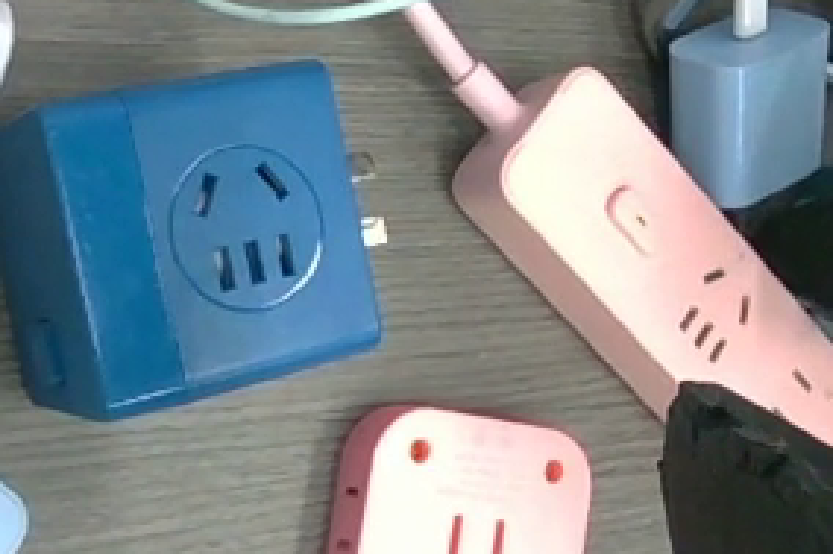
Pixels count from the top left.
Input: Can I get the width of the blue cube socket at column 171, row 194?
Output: around 7.4 cm
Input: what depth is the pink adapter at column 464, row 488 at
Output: around 30.8 cm
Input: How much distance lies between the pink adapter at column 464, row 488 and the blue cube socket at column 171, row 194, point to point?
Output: around 11.9 cm
